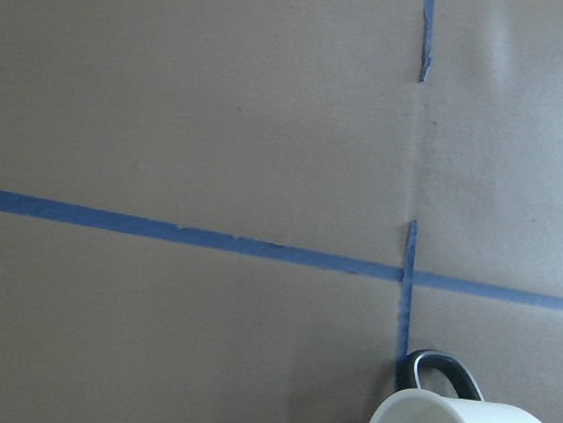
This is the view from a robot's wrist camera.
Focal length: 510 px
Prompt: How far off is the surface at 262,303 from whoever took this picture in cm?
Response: It's roughly 31.1 cm from the lens.

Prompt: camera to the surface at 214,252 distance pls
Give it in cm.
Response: I'd estimate 30.2 cm.

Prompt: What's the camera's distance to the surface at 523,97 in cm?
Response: The camera is 44.1 cm from the surface at 523,97.

